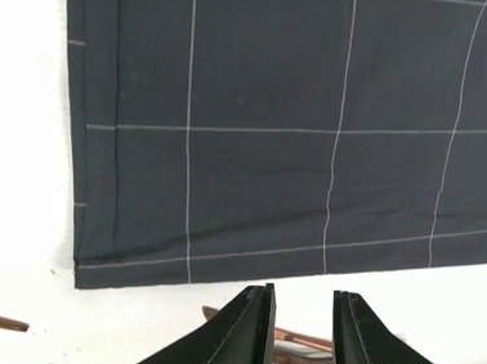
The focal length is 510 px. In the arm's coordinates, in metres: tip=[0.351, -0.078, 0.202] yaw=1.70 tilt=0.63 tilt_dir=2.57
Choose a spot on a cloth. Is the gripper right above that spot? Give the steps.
Cloth: at (304, 103)
Going straight down, the gripper lands at: (180, 157)
Gap right in the image ≈ 0.080 m
Gap up in the image ≈ 0.028 m
Image right, in the arm's axes = (cos(yaw), sin(yaw)) = (cos(1.70), sin(1.70)) = (-0.129, 0.992)
Image up, in the arm's axes = (-sin(yaw), cos(yaw)) = (-0.992, -0.129)
Move = gap right · image right + gap up · image up = 0.080 · (-0.129, 0.992) + 0.028 · (-0.992, -0.129) = (-0.038, 0.076) m
Target = tip + move = (0.351, -0.078) + (-0.038, 0.076) = (0.313, -0.002) m
Distance to move = √((-0.038)² + 0.076²) = 0.085 m
Lined up (within 0.02 m)? 0.085 ≥ 0.02, so no
